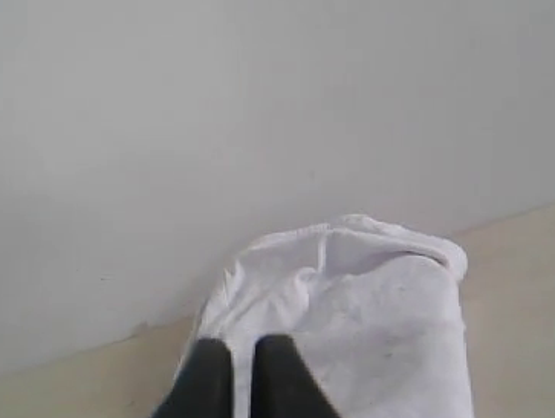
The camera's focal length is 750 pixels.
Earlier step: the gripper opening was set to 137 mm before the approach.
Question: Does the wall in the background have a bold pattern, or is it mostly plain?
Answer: The wall is mostly plain, with only a few faint marks.

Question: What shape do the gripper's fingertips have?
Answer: They taper, getting narrower toward the tips and wider toward the bottom of the photo.

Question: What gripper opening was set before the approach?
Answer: The gripper opening was set to 137 mm.

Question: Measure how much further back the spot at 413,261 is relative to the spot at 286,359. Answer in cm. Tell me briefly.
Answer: The spot at 413,261 sits 48.2 centimetres further back.

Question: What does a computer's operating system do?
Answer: It manages the hardware and lets other programs run on the computer.

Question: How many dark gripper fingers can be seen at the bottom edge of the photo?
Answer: Two fingers.

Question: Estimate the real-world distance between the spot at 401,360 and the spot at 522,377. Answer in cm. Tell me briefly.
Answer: I get 7.9 centimetres.

